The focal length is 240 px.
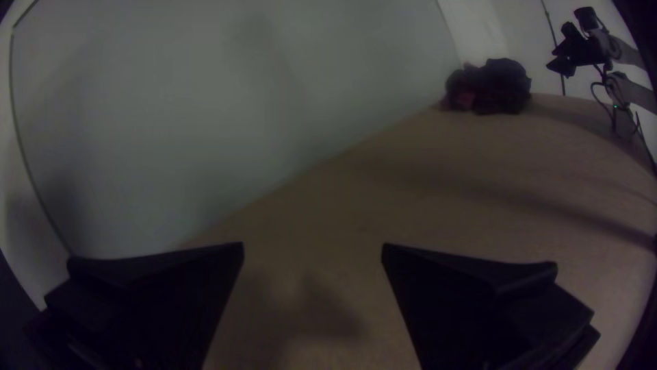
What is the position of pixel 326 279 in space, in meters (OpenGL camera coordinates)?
(0.015, -0.093, -0.231)

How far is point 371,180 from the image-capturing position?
375mm

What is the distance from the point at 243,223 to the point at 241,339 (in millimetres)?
241

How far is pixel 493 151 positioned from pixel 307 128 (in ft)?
1.744

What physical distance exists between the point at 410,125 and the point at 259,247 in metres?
0.454

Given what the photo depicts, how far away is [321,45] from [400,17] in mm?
423

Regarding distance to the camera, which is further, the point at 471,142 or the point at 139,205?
the point at 139,205

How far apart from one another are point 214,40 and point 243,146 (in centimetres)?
32.8

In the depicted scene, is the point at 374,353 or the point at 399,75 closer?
the point at 374,353

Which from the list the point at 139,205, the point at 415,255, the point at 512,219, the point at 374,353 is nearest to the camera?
the point at 415,255

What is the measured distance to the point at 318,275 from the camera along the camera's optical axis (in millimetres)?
241

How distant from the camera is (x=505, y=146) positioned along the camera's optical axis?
294mm

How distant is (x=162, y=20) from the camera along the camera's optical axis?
1.430ft

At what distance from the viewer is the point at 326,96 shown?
2.321 ft

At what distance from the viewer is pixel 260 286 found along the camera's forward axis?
0.256 metres

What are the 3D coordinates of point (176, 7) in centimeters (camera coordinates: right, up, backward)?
(-38.8, 51.9, -43.9)

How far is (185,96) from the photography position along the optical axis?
54.1 cm

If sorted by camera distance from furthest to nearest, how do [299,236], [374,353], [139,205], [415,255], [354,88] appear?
[354,88] > [139,205] > [299,236] > [374,353] > [415,255]

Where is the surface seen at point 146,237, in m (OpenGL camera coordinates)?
(-0.506, -0.147, -0.585)

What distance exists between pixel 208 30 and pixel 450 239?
2.371ft

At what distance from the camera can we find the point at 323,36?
0.643m

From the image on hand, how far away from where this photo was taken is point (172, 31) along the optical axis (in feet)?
1.518
